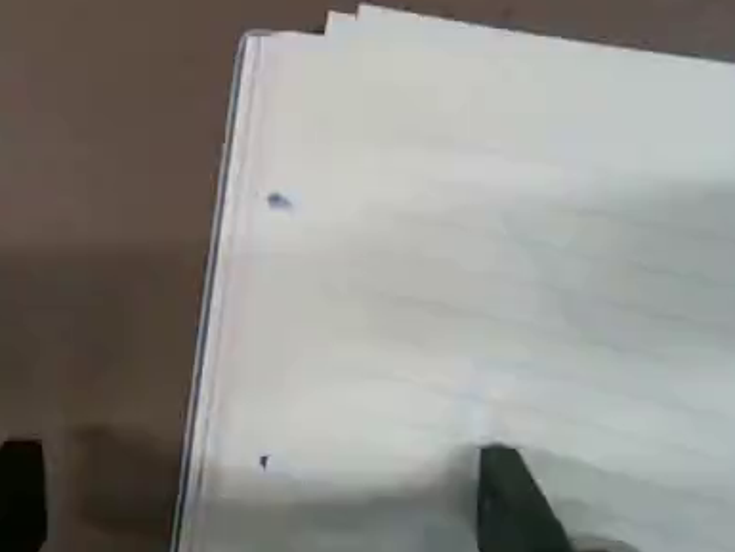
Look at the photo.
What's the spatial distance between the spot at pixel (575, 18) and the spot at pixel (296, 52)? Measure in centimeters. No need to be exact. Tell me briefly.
approx 6 cm
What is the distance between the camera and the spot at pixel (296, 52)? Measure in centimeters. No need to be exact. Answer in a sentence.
It's about 14 cm away.
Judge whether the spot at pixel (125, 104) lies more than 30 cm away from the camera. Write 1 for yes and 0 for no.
0
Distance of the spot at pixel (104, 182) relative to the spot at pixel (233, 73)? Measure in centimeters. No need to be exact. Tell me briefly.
Roughly 4 cm.
